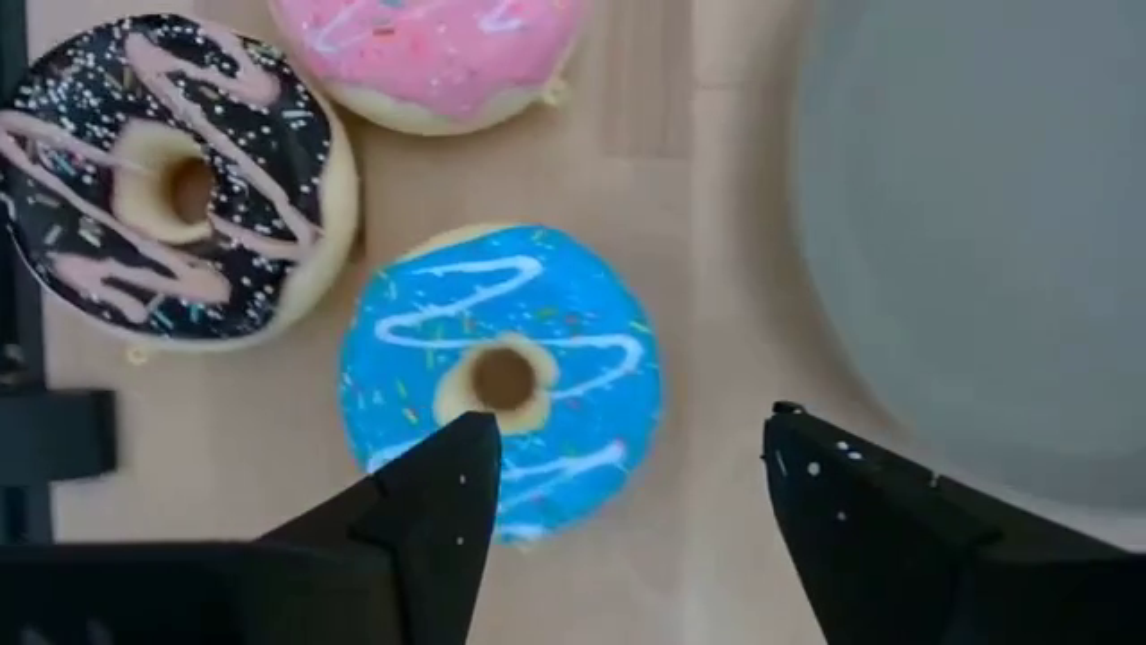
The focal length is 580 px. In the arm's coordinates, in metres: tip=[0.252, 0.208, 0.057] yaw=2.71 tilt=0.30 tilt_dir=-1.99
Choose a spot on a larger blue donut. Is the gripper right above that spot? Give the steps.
Larger blue donut: pixel (502, 377)
Where the gripper would land: (620, 395)
Gap right in the image: about -0.028 m
Gap up in the image: about 0.004 m
Image right, in the arm's axes = (cos(yaw), sin(yaw)) = (cos(2.71), sin(2.71)) = (-0.908, 0.418)
Image up, in the arm's axes = (-sin(yaw), cos(yaw)) = (-0.418, -0.908)
Move = gap right * image right + gap up * image up = -0.028 * (-0.908, 0.418) + 0.004 * (-0.418, -0.908) = (0.024, -0.015) m
Goal = tip + move = (0.252, 0.208) + (0.024, -0.015) = (0.276, 0.193) m
Length of the move = sqrt(0.024^2 + (-0.015)^2) = 0.028 m
Lined up (within 0.02 m)? 0.028 >= 0.02, so no
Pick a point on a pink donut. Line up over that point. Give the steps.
Pink donut: pixel (439, 54)
Where the gripper would land: (620, 395)
Gap right in the image: about -0.042 m
Gap up in the image: about 0.080 m
Image right, in the arm's axes = (cos(yaw), sin(yaw)) = (cos(2.71), sin(2.71)) = (-0.908, 0.418)
Image up, in the arm's axes = (-sin(yaw), cos(yaw)) = (-0.418, -0.908)
Move = gap right * image right + gap up * image up = -0.042 * (-0.908, 0.418) + 0.080 * (-0.418, -0.908) = (0.005, -0.090) m
Goal = tip + move = (0.252, 0.208) + (0.005, -0.090) = (0.257, 0.118) m
Length of the move = sqrt(0.005^2 + (-0.090)^2) = 0.090 m
Already lined up (within 0.02 m)? 0.090 >= 0.02, so no
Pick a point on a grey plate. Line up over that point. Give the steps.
Grey plate: pixel (987, 233)
Where the gripper would land: (620, 395)
Gap right in the image: about 0.106 m
Gap up in the image: about 0.041 m
Image right, in the arm's axes = (cos(yaw), sin(yaw)) = (cos(2.71), sin(2.71)) = (-0.908, 0.418)
Image up, in the arm's axes = (-sin(yaw), cos(yaw)) = (-0.418, -0.908)
Move = gap right * image right + gap up * image up = 0.106 * (-0.908, 0.418) + 0.041 * (-0.418, -0.908) = (-0.113, 0.007) m
Goal = tip + move = (0.252, 0.208) + (-0.113, 0.007) = (0.139, 0.215) m
Length of the move = sqrt((-0.113)^2 + 0.007^2) = 0.113 m
Already lined up (within 0.02 m)? 0.113 >= 0.02, so no
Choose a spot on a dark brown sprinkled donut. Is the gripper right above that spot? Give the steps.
Dark brown sprinkled donut: pixel (171, 181)
Where the gripper would land: (620, 395)
Gap right in the image: about -0.114 m
Gap up in the image: about 0.053 m
Image right, in the arm's axes = (cos(yaw), sin(yaw)) = (cos(2.71), sin(2.71)) = (-0.908, 0.418)
Image up, in the arm's axes = (-sin(yaw), cos(yaw)) = (-0.418, -0.908)
Move = gap right * image right + gap up * image up = -0.114 * (-0.908, 0.418) + 0.053 * (-0.418, -0.908) = (0.081, -0.096) m
Goal = tip + move = (0.252, 0.208) + (0.081, -0.096) = (0.333, 0.112) m
Length of the move = sqrt(0.081^2 + (-0.096)^2) = 0.126 m
Lined up (within 0.02 m)? 0.126 >= 0.02, so no
